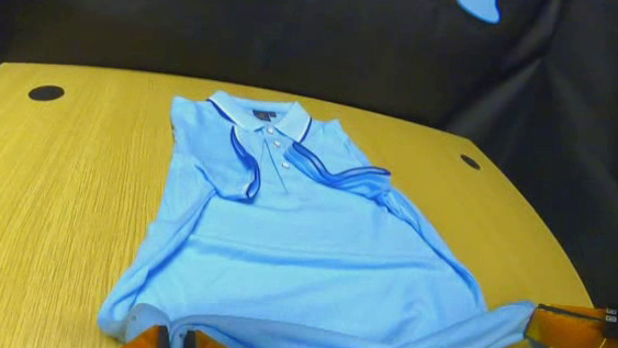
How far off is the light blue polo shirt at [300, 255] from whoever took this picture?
28.3 cm.
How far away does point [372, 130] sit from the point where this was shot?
61.8 cm or so.
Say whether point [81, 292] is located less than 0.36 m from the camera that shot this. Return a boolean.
true
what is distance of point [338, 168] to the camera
The camera is 44.5 cm from point [338, 168].
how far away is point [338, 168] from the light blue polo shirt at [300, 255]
18.8 cm or so.
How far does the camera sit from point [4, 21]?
Its depth is about 36.8 cm.
